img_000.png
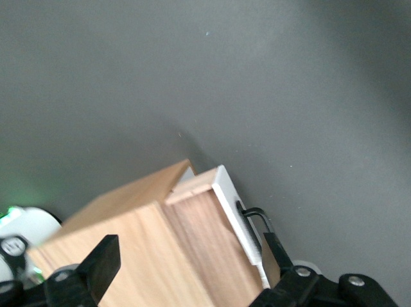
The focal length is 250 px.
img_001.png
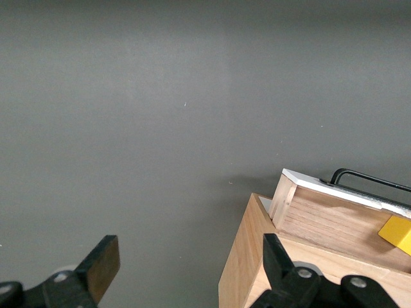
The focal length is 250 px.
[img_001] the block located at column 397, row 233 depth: 42.7cm
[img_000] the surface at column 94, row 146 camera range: 57.2cm
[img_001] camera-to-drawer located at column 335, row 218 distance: 45.2cm
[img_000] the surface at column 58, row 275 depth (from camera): 10.6cm
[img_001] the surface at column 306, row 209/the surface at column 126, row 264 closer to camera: the surface at column 306, row 209
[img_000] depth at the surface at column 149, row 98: 51.7cm
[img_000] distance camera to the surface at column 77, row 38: 50.5cm
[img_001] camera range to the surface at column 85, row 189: 59.0cm
